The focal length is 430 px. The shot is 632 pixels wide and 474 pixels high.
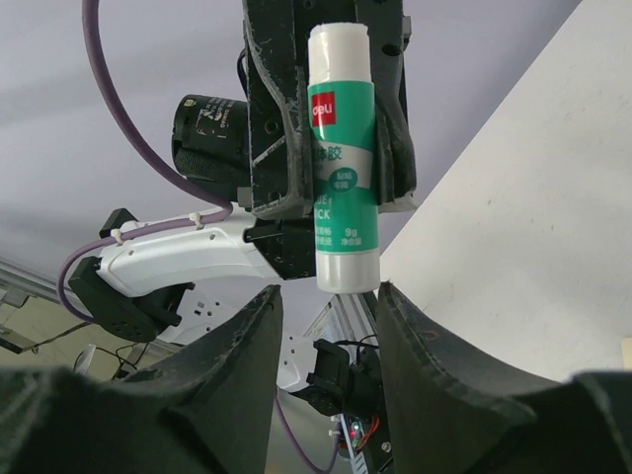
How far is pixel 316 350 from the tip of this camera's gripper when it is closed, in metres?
0.461

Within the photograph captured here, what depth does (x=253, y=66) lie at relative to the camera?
0.187 m

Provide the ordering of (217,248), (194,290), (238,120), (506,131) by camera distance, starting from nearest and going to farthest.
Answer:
(238,120)
(217,248)
(194,290)
(506,131)

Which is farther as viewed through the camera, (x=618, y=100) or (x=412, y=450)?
(x=618, y=100)

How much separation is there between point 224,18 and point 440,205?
466 millimetres

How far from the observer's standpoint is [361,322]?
2.596 ft

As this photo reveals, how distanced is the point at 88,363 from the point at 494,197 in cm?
74.6

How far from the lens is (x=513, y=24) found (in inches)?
28.16

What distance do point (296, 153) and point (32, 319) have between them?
0.897 m

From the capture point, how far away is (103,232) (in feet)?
1.411

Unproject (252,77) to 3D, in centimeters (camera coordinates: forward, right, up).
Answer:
(18.7, -2.7, 6.9)

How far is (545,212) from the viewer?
1.774 feet

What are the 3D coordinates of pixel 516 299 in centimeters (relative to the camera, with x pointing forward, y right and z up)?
(51.2, 24.8, -7.7)

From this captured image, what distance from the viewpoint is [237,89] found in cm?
70.2

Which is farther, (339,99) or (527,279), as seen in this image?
(527,279)

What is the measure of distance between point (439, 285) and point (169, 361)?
611 millimetres

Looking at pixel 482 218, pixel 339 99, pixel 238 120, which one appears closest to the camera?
pixel 339 99

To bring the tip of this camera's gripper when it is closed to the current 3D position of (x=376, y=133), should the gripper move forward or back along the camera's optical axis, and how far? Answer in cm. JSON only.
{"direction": "back", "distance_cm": 2.9}

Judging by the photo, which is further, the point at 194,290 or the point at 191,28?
the point at 191,28

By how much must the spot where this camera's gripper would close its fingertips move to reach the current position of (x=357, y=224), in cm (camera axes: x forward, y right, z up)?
(-3.0, 0.7, 2.3)

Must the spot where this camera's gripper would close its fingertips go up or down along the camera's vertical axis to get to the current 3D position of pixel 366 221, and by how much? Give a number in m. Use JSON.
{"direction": "up", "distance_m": 0.023}

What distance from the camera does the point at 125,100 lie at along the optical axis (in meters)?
0.696

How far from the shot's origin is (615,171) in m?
0.482

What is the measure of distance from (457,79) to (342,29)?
71.5 cm

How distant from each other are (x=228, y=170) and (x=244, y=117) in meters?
0.036

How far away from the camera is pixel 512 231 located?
22.70 inches

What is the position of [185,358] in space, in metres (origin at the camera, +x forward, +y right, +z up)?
(0.083, -0.025, -0.024)
